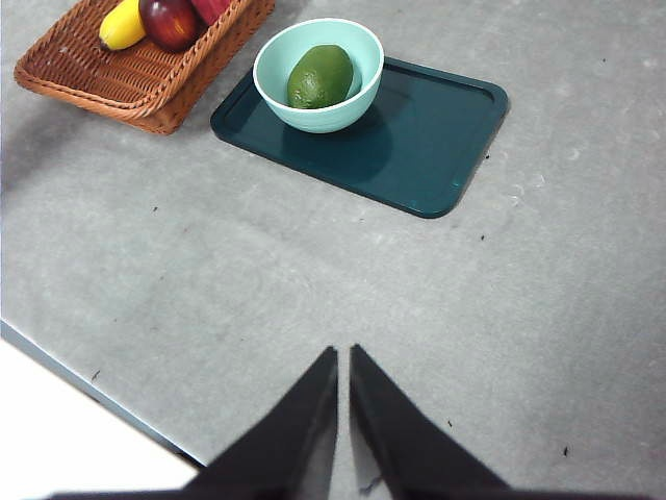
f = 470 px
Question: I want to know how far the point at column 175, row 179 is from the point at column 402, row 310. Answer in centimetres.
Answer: Best guess: 26.1 centimetres.

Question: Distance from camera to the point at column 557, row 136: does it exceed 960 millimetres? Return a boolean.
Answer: false

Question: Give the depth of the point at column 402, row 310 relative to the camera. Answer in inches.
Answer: It's 14.5 inches away.

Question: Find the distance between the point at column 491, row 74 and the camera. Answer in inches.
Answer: Around 19.1 inches.

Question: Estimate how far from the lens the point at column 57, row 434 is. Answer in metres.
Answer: Looks like 0.353 metres.

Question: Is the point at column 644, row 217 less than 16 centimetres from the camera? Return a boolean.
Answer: false

